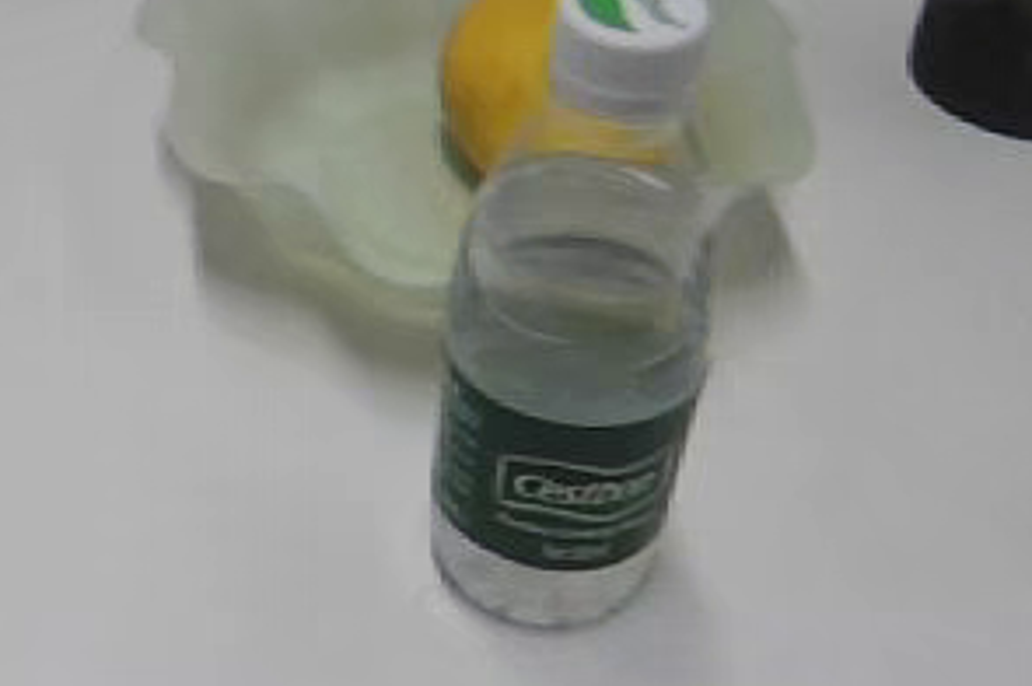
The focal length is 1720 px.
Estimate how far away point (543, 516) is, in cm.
41.6
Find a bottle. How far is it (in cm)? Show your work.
Location: (578, 285)
Edge pixels: (454, 283), (708, 305)
Span in the image = √((708 - 454)² + (305 - 283)²) = 255 px
Actual span ≈ 5.7 cm
Distance from the camera = focal length · actual span / span in the image = 1720 · 5.7 / 255 = 38.4 cm
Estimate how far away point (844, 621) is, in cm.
45.6
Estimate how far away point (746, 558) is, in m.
0.469
